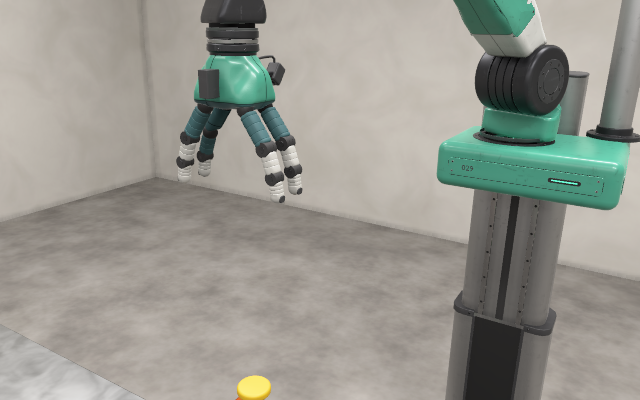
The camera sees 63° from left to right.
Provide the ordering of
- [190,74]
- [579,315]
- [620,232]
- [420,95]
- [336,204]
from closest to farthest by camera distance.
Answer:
[579,315], [620,232], [420,95], [336,204], [190,74]

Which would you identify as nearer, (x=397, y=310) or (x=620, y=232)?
(x=397, y=310)

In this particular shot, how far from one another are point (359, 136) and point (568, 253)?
1.549 meters

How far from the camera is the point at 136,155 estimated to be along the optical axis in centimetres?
470.4

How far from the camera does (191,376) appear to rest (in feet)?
7.010

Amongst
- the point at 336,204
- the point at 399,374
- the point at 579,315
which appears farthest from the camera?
the point at 336,204

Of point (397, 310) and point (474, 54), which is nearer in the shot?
point (397, 310)

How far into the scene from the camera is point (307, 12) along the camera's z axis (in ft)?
12.023

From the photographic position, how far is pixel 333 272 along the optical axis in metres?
3.064

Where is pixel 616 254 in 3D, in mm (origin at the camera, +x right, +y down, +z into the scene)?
(1723, 317, 3035)

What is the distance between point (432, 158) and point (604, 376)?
1.698 m

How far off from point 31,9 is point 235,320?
9.101 feet

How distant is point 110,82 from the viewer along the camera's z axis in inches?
170.97

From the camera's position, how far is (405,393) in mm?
2055

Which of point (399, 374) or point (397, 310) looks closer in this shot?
point (399, 374)

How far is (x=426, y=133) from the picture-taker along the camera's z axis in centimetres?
344.3

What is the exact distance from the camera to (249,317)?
257.7 centimetres

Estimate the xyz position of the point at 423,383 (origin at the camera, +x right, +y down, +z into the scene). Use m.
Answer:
(0.419, 0.743, 2.115)

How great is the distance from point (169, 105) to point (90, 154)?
0.789 m

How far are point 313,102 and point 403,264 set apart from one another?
4.594 feet

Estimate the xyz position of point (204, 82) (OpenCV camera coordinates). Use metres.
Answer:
(-0.125, -0.128, 0.567)

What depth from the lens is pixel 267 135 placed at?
1.928 ft

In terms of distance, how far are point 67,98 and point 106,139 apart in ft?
1.580
